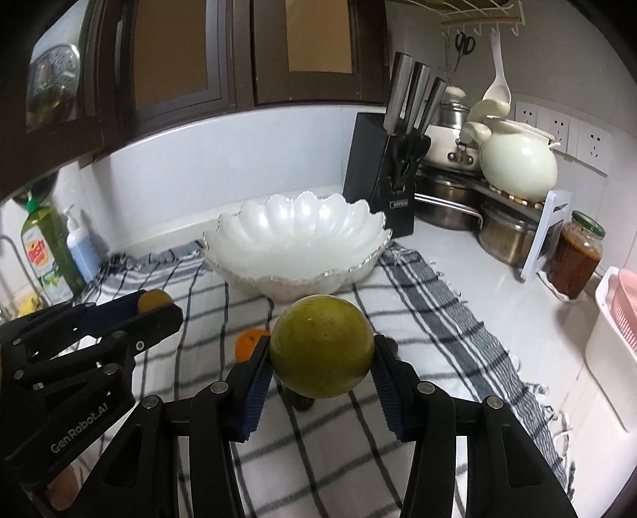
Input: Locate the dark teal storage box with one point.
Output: Not in view
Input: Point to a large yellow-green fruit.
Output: (321, 346)
